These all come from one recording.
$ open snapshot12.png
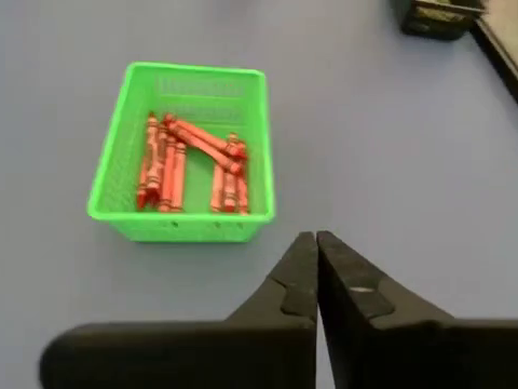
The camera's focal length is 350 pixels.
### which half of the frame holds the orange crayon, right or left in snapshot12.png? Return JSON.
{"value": "left"}

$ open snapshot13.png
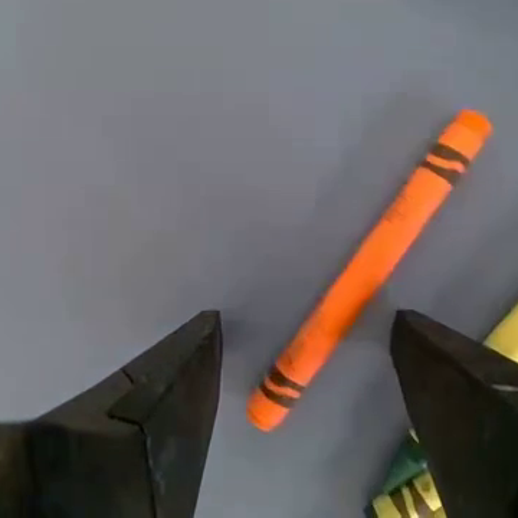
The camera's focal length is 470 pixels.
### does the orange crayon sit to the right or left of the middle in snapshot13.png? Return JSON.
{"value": "right"}

